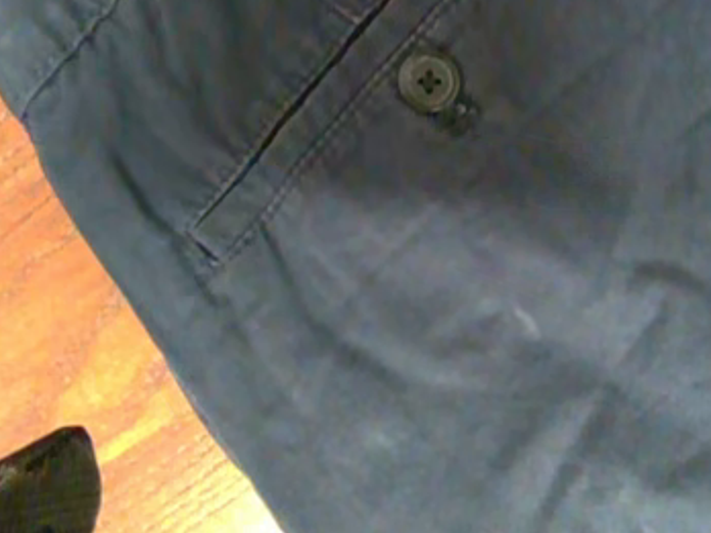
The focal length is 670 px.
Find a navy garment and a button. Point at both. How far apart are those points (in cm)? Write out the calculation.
Navy garment: at (493, 309), depth ≈ 16.7 cm
Button: at (430, 76), depth ≈ 16.5 cm
Offset across the image ≈ 6.0 cm
Depth offset = 16.7 - 16.5 = 0.2 cm
Straight-line distance = sqrt(offset across the image^2 + depth offset^2) = sqrt(6.0^2 + 0.2^2) = 6.0 cm
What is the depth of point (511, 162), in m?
0.16
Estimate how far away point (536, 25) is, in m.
0.16
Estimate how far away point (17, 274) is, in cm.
19.1
